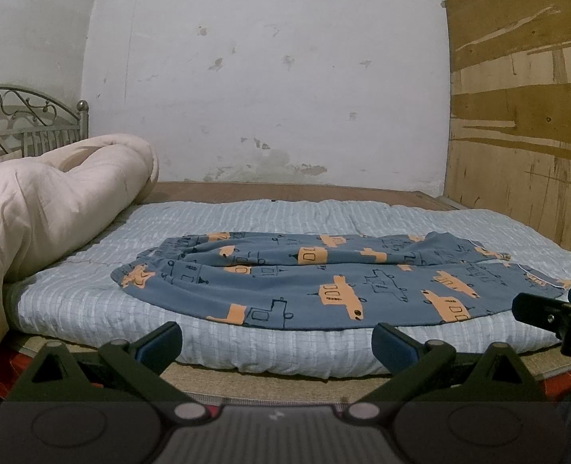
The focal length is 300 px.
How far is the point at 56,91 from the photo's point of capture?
4.076 ft

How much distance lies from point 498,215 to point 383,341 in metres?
0.938

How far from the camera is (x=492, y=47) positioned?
3.222 feet

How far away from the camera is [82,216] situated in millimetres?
479

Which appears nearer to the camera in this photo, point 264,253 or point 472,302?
point 472,302

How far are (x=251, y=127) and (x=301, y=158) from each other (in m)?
0.332

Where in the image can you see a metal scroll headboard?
[14,120]

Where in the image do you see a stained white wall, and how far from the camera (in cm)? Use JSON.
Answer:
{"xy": [267, 88], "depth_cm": 153.4}

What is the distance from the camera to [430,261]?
1.407 feet

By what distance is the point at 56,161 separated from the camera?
0.833 m

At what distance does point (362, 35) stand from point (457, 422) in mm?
1867

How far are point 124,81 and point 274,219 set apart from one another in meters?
1.576

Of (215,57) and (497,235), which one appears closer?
(497,235)

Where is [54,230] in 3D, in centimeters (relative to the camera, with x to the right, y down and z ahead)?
(-39.6, -1.2, 40.0)

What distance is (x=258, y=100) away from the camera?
155.4cm

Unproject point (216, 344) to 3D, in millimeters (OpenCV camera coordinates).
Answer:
(-63, 103, 254)

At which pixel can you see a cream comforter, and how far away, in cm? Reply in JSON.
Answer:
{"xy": [35, 215], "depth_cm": 35.6}

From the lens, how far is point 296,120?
5.199 feet

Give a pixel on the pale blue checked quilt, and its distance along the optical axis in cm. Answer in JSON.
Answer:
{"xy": [87, 308], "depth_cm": 26.8}

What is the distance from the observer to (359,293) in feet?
1.030
